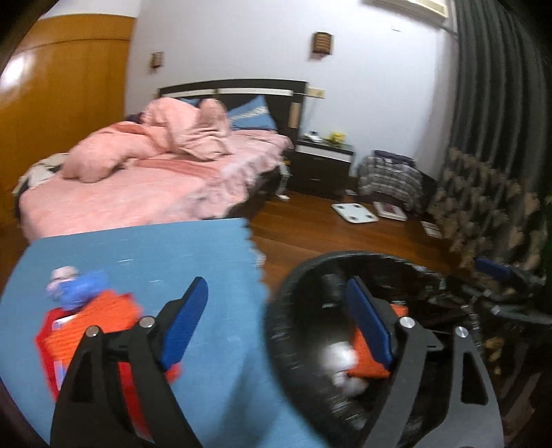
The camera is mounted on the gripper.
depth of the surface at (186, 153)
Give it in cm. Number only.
102.5
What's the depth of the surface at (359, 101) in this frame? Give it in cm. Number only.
167.1
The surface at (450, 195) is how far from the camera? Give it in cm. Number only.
133.9
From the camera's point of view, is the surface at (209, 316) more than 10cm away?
yes
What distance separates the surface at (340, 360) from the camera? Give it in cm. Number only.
27.7
